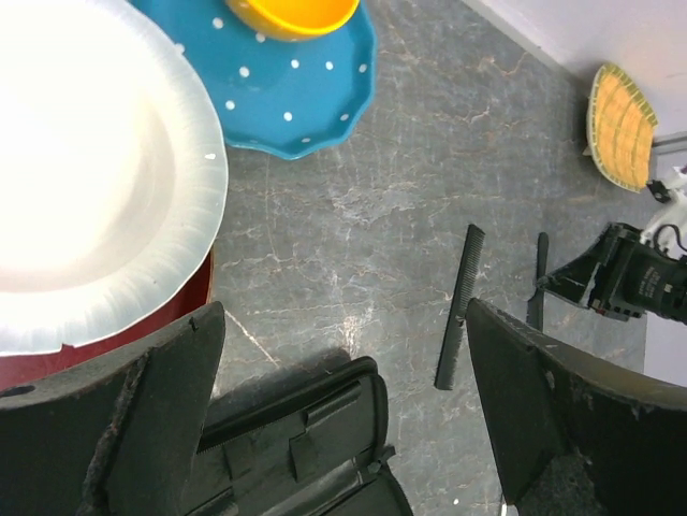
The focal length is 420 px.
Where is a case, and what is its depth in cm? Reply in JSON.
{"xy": [308, 454], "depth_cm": 33.7}
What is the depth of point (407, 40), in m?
0.423
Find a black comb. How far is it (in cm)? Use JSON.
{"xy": [468, 268], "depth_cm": 47.1}
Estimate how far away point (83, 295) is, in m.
0.234
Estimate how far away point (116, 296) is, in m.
0.241
